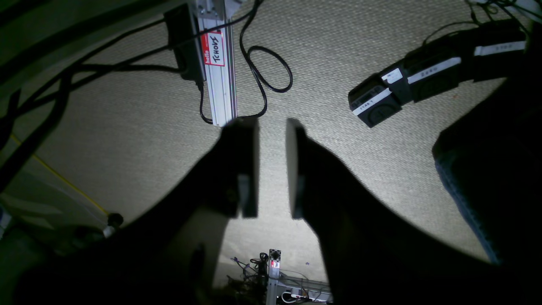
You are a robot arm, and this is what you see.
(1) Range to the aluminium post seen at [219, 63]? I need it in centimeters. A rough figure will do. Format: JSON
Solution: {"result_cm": 56}
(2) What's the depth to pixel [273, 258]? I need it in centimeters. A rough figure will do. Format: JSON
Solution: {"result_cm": 139}
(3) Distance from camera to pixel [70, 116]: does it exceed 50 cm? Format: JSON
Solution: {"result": true}
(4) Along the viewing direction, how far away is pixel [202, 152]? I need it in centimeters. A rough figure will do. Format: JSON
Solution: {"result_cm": 87}
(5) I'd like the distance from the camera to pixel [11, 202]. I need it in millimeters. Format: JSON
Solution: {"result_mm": 1383}
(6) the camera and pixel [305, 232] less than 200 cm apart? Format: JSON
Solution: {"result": true}
